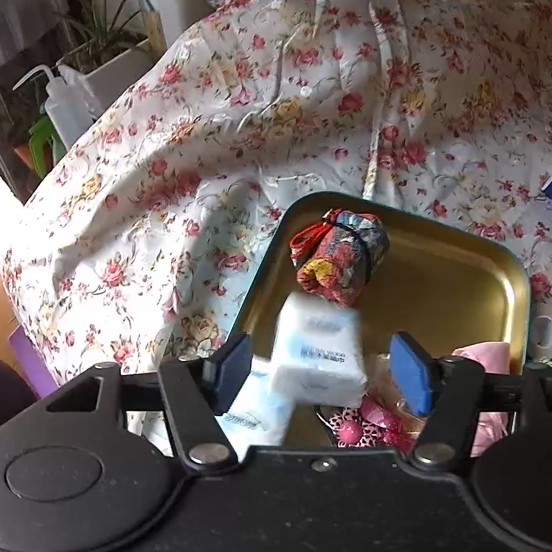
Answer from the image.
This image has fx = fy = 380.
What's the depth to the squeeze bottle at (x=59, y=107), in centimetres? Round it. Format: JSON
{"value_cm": 44}
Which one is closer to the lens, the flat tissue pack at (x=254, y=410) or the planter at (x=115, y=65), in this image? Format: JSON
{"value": "flat tissue pack"}
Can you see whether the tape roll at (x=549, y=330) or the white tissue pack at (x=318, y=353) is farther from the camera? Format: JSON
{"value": "tape roll"}
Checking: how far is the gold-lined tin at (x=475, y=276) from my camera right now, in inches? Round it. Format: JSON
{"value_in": 12}
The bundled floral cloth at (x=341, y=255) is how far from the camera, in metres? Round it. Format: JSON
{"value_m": 0.25}
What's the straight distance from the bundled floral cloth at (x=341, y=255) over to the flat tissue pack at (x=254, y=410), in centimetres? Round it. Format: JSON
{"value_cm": 11}
